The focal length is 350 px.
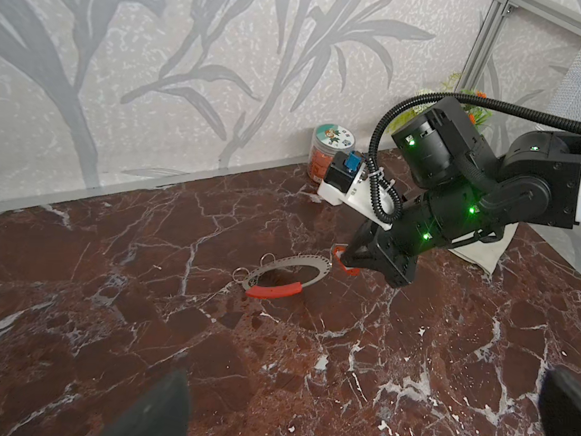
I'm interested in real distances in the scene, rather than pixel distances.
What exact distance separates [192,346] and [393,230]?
278mm

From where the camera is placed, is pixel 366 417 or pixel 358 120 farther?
pixel 358 120

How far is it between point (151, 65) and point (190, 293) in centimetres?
31.5

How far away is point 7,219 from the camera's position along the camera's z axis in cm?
57.8

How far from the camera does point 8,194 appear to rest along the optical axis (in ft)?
2.027

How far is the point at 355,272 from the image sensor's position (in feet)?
1.821

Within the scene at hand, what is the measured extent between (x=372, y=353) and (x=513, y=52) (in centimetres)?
69.9

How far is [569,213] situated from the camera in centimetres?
25.3

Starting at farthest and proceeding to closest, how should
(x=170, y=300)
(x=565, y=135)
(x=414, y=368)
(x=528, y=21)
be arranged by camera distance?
(x=528, y=21) > (x=170, y=300) > (x=414, y=368) > (x=565, y=135)

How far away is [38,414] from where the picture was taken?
1.392ft

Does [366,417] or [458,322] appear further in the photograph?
[458,322]

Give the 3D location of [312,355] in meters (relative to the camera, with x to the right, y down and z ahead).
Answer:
(0.033, 0.165, 0.478)

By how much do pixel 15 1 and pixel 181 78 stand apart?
0.193 m

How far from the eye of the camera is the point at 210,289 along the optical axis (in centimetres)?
53.1

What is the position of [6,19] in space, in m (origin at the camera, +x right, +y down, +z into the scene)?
(-0.319, -0.218, 0.476)

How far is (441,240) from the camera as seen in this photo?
350mm

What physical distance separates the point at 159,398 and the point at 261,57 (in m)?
0.600

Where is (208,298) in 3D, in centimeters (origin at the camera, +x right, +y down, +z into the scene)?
(-10.2, 9.9, 52.1)

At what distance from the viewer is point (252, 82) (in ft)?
2.099

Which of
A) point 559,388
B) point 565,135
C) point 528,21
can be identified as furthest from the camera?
point 528,21

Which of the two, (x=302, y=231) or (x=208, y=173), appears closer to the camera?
(x=302, y=231)

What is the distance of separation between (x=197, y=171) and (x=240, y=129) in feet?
0.360

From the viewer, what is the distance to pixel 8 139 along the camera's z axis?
22.37 inches
